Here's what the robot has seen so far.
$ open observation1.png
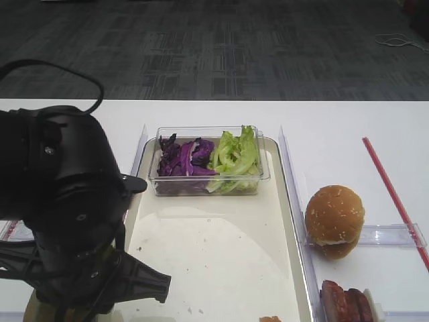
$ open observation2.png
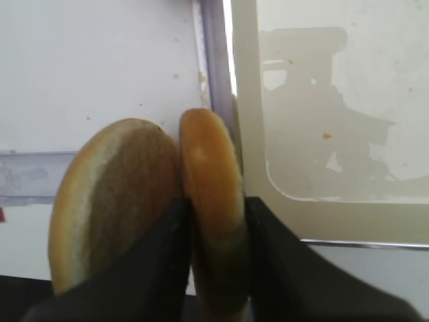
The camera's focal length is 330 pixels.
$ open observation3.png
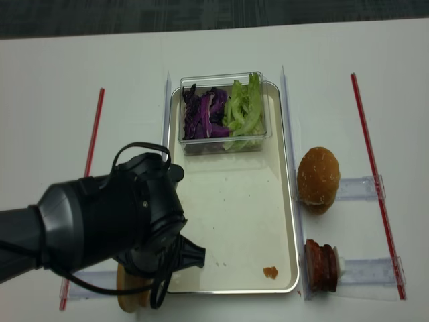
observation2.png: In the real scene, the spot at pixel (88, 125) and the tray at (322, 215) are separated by 14.3 cm, point to point.
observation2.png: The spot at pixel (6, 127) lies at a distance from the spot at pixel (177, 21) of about 13.4 cm.
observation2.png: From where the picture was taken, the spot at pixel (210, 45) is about 16.8 cm away.
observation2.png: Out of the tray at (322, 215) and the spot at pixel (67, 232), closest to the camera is the spot at pixel (67, 232).
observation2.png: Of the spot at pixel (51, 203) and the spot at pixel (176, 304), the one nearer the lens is the spot at pixel (176, 304).
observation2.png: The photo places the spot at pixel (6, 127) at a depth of 21.3 cm.
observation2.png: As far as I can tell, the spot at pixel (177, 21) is 16.8 cm from the camera.
